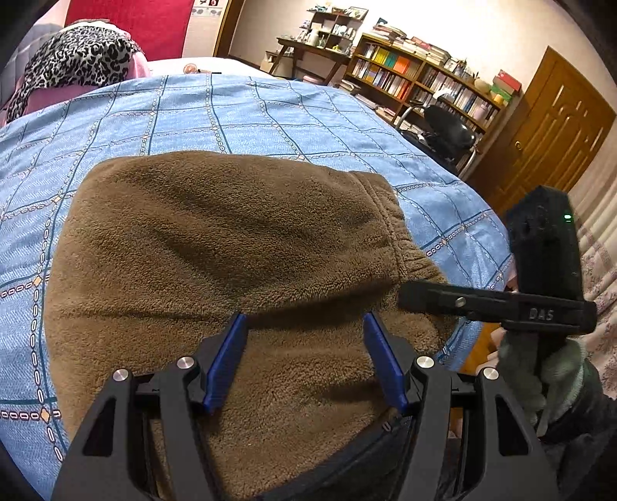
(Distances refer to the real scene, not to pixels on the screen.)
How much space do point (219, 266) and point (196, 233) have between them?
20mm

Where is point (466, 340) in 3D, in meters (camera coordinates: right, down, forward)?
(0.229, 0.122, 0.268)

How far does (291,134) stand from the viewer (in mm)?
433

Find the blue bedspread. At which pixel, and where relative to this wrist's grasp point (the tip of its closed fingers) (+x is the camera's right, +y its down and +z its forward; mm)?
(247, 112), offset (-130, -351, 317)

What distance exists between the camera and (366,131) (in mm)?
589

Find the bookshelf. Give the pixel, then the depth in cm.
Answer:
[420,77], 153.0 cm

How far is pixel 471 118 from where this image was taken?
136.0 centimetres

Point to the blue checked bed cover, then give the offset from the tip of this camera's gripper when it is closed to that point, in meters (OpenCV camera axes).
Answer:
(270, 116), offset (-0.080, -0.349, 0.340)

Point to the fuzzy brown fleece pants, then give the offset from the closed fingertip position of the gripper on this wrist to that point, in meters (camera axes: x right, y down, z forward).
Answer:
[216,247], offset (-0.044, -0.039, -0.018)

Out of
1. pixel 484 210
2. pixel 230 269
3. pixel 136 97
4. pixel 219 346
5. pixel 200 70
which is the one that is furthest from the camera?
pixel 200 70

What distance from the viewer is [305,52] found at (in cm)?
251.6

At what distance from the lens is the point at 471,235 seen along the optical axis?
0.405 m

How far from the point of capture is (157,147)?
0.952 ft

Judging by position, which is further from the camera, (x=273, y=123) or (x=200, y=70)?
(x=200, y=70)

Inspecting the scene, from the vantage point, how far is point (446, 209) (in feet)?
1.321

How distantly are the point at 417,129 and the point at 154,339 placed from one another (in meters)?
2.307

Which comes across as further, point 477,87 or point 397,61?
point 397,61

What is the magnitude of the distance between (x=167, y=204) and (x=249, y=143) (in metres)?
0.306

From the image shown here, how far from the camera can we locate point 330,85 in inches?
87.10

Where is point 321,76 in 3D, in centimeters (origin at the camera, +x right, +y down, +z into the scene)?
(20.1, -233.7, 247.2)

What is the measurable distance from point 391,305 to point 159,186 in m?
0.158
